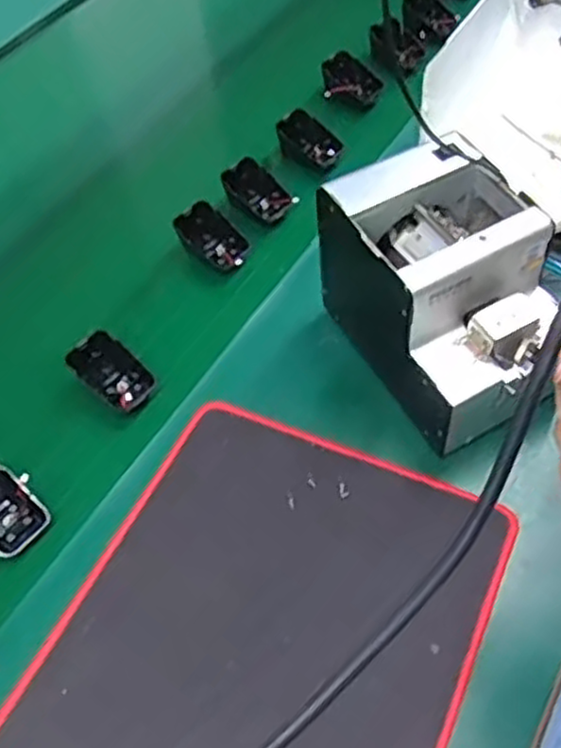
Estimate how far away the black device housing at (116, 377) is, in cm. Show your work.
Opposite edges: (79, 342), (146, 403)
Real span ≈ 7.4 cm
Span in the image = √((146 - 79)² + (403 - 342)²) = 91 px
Focal length ≈ 740 px
Distance = focal length · real span / span in the image = 740 · 7.4 / 91 = 60.2 cm
